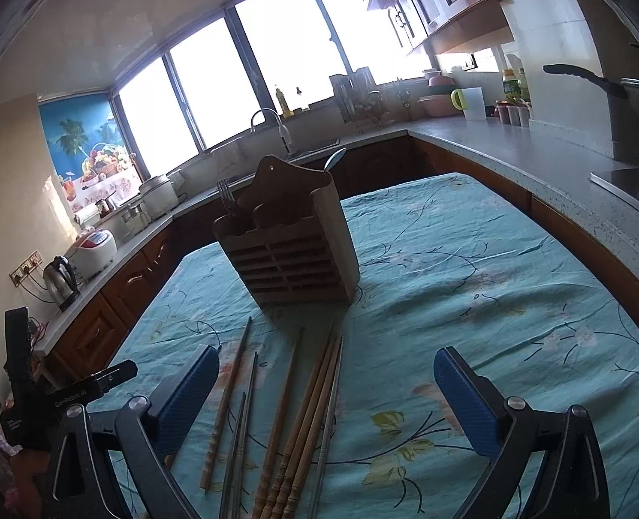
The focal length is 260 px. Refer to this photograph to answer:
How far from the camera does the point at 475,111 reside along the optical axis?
0.90 metres

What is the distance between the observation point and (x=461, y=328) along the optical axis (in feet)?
0.71

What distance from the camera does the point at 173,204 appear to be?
1.74m

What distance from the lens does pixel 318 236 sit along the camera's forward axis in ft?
0.88

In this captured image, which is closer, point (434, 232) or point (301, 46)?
point (434, 232)

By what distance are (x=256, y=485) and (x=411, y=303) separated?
236 mm

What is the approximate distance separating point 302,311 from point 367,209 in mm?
286

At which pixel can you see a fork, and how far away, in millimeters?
(226, 196), 336 millimeters

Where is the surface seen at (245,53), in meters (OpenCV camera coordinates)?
(-0.570, -1.585, 1.506)

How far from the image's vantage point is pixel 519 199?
37.8 cm

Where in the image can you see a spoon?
(335, 160)

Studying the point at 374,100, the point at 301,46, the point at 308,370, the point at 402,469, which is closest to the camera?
the point at 402,469

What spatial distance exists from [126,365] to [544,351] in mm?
383

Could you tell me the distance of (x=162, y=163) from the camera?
6.519 ft

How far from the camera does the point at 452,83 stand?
1.20 m

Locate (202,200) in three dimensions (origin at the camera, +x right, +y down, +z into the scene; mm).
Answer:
(-668, -343, 1384)

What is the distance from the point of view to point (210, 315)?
39.4 centimetres

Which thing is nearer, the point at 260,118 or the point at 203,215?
the point at 203,215

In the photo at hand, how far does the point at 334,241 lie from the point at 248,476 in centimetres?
24.6
